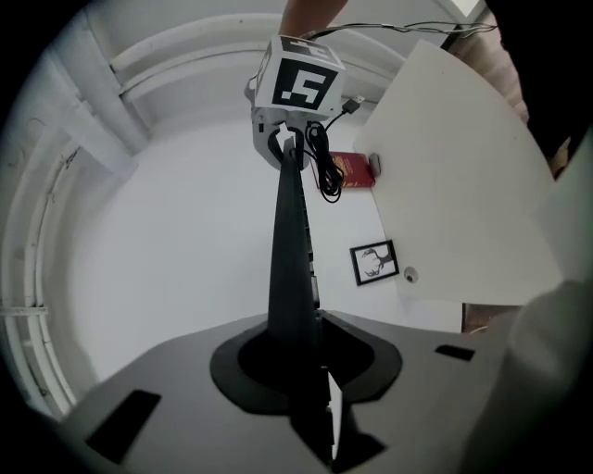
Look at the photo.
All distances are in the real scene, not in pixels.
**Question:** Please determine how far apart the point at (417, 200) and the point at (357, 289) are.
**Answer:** 39.8 centimeters.

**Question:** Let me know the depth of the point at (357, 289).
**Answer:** 51.2 centimeters.

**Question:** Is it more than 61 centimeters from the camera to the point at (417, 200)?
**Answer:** Nope.

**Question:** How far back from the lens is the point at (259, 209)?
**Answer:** 51.0 centimeters.

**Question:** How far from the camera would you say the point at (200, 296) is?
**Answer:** 41.5 centimeters.

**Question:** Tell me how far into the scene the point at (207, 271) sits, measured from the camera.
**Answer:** 43.6 centimeters.

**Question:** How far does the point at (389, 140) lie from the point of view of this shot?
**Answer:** 41.7 centimeters.

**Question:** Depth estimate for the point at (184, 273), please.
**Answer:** 41.9 centimeters.

